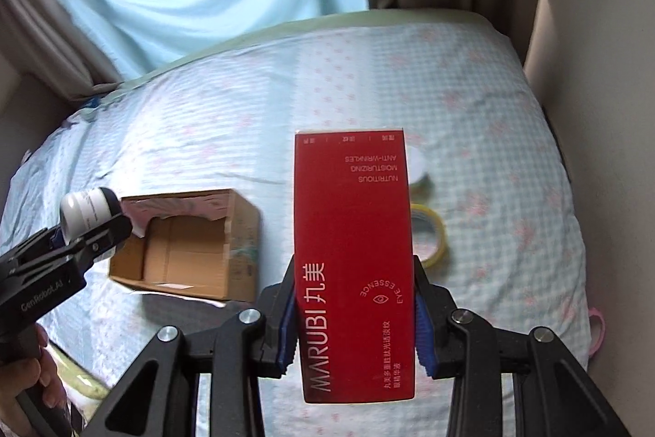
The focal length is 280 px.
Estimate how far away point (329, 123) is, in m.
0.523
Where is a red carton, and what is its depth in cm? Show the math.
Location: (353, 257)
Edges: (295, 269), (412, 265)
Size in pixels = √((412 - 295)² + (269 - 265)²) = 117 px
True size ≈ 4.1 cm
Distance from the camera = focal length × true size / size in pixels = 280 × 4.1 / 117 = 9.8 cm
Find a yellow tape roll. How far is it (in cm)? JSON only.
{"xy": [420, 212], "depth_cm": 40.0}
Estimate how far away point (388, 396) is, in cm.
8.4
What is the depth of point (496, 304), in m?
0.352
